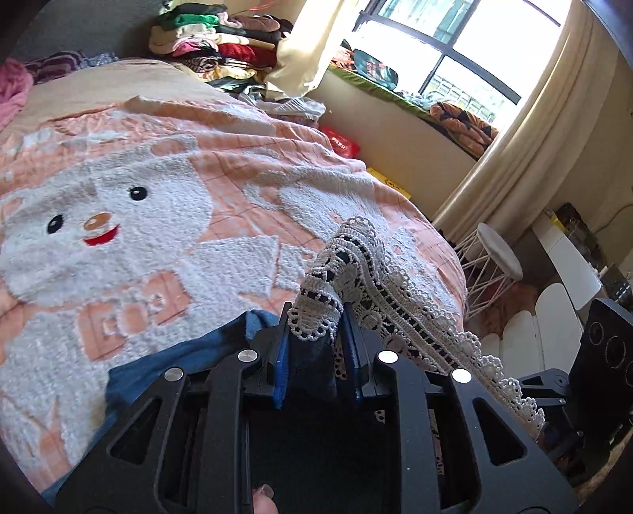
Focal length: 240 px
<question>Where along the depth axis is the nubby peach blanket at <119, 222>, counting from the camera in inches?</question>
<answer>7.5 inches</answer>
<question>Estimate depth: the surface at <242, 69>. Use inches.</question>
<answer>49.4 inches</answer>
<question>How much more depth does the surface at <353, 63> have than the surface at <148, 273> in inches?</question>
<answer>51.6 inches</answer>
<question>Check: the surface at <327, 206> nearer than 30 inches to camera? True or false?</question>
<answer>true</answer>
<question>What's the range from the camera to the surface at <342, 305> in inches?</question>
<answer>4.2 inches</answer>
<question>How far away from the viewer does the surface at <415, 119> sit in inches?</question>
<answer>52.7 inches</answer>
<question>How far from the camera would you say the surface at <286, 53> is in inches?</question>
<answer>51.7 inches</answer>
